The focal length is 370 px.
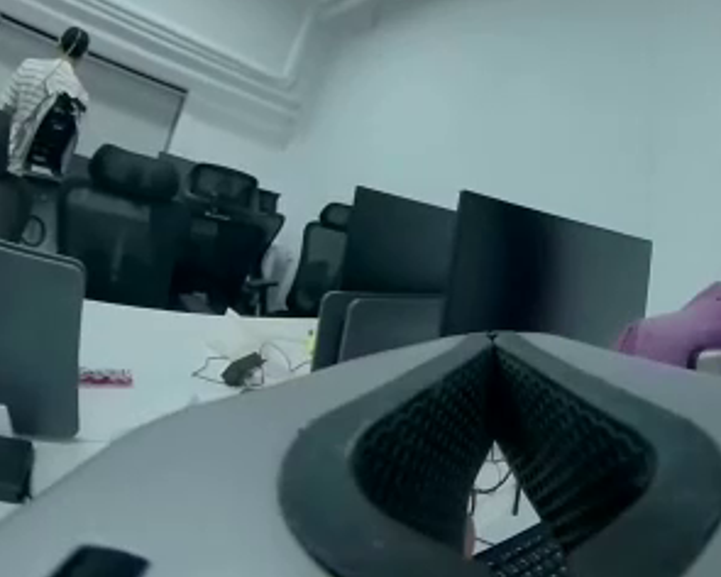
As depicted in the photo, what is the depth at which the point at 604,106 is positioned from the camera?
119.5 cm

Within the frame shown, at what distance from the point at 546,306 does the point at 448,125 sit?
173.2 cm

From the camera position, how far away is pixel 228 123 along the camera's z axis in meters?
3.381

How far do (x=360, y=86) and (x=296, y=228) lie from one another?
1.364 m

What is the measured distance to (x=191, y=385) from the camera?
0.827m

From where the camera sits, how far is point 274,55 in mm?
3204

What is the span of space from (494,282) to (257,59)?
11.712 feet

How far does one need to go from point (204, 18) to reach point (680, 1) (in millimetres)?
3634

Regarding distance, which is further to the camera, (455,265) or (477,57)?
(477,57)

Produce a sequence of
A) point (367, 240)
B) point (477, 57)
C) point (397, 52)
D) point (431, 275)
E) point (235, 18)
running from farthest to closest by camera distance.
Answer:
point (235, 18), point (397, 52), point (477, 57), point (431, 275), point (367, 240)

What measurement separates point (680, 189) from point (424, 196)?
1.417 meters

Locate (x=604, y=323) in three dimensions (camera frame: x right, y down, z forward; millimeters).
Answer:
(474, 102, 661)

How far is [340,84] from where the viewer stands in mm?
3101

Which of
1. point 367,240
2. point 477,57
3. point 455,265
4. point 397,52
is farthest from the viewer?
point 397,52

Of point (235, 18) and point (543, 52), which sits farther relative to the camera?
point (235, 18)

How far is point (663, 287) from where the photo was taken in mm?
1069

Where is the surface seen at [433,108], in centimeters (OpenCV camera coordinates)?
(41.3, -110.5, 210.4)

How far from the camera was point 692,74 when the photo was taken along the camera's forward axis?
2.811 ft

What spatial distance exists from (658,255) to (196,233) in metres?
1.880

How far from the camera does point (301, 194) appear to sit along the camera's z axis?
11.210 ft

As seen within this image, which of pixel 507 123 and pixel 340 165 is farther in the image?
pixel 340 165

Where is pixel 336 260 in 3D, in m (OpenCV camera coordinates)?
(-0.158, -0.177, 2.504)

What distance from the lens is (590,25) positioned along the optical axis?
1205 mm
